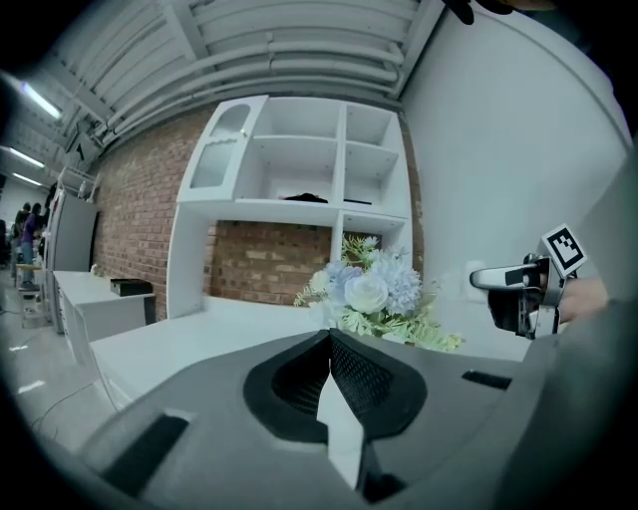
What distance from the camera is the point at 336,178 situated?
21.40 inches

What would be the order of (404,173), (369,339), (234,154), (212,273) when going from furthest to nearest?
(212,273)
(404,173)
(234,154)
(369,339)

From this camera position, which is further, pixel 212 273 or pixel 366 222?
pixel 212 273

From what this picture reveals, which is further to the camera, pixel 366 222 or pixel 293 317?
pixel 293 317

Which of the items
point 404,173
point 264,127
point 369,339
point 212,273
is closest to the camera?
point 369,339

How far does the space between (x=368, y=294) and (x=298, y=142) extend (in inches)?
27.67

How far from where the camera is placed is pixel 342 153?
54.3 centimetres

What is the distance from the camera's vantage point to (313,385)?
8.0cm

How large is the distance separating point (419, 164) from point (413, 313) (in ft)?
3.85

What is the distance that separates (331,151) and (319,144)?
0.221 feet

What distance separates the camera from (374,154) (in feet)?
1.98

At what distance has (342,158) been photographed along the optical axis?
0.54 metres

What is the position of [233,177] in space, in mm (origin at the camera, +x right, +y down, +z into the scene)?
(-339, -298, 492)

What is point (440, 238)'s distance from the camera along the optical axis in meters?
0.71

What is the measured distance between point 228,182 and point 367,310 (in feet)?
2.06

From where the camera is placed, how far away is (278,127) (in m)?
0.74

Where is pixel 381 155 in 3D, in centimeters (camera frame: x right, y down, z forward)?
(27.5, -46.3, 60.0)

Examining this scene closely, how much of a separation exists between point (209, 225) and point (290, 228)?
46.8cm

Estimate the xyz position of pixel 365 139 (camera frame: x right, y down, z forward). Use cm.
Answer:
(27.6, -73.8, 80.4)

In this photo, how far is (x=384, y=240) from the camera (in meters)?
0.73

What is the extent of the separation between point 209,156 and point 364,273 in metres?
0.79

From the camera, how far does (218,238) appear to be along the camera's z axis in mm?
781

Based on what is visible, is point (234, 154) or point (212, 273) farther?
point (212, 273)
